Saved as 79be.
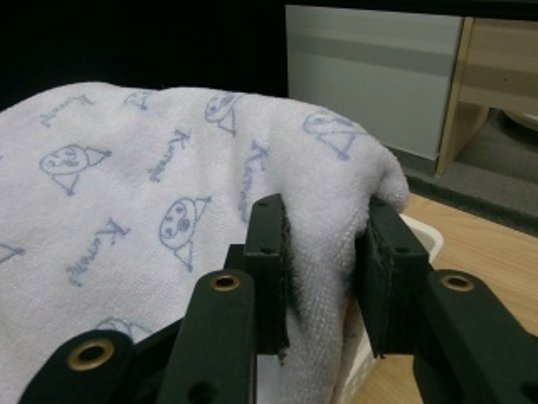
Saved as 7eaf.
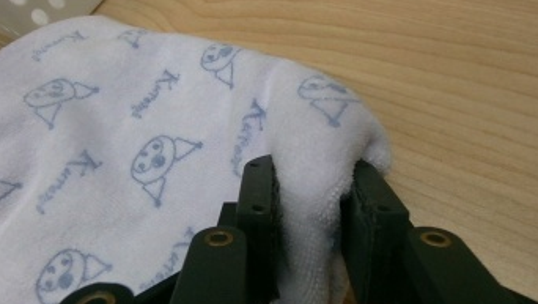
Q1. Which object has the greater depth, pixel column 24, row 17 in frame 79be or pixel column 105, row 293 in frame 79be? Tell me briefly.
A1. Pixel column 24, row 17 in frame 79be is further away.

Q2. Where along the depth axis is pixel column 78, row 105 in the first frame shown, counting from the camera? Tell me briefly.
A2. I'd estimate 17.3 cm.

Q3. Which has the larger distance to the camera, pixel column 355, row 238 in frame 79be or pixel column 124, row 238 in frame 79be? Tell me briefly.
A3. Pixel column 124, row 238 in frame 79be, I'd say.

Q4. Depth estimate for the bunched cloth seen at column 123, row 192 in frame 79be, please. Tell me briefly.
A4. I'd say 13.8 cm.

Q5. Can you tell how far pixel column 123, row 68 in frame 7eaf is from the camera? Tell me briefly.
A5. The camera is 14.9 cm from pixel column 123, row 68 in frame 7eaf.

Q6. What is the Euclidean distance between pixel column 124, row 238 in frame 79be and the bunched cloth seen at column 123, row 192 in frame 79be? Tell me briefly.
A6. Approximately 2.2 cm.

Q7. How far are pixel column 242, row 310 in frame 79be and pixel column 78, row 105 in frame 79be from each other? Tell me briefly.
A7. About 15.3 cm.

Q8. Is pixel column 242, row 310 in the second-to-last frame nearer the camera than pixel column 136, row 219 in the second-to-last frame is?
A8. Yes

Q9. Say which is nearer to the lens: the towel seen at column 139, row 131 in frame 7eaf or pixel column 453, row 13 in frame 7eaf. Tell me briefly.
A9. The towel seen at column 139, row 131 in frame 7eaf is in front.

